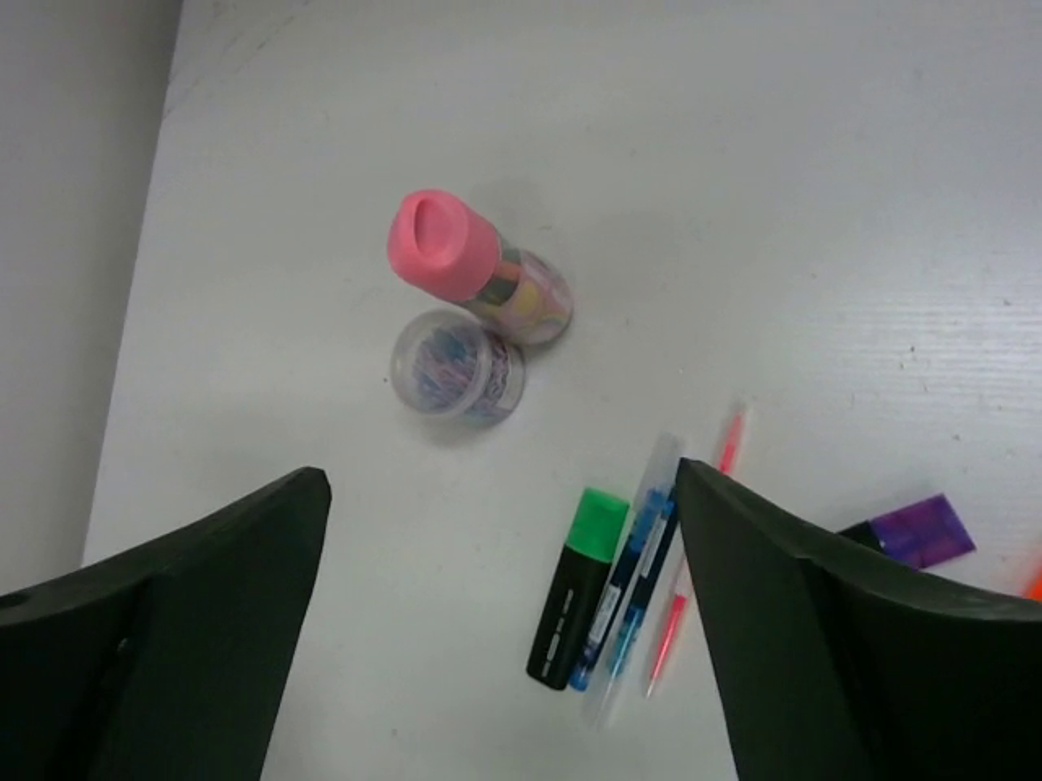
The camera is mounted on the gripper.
<question>Quick one: depth of the orange pen at pixel [669, 632]?</question>
<answer>0.314m</answer>
<question>What's the z-distance of the glue stick at pixel [481, 274] from the camera?</question>
<answer>0.282m</answer>
<question>Identify whichever of the purple marker at pixel [912, 531] and the blue pen at pixel [635, 578] lies farther from the camera.</question>
<answer>the blue pen</answer>
<question>If you measured the highlighter at pixel [578, 586] with a tape, what would you get along its longest side?</question>
<answer>0.104m</answer>
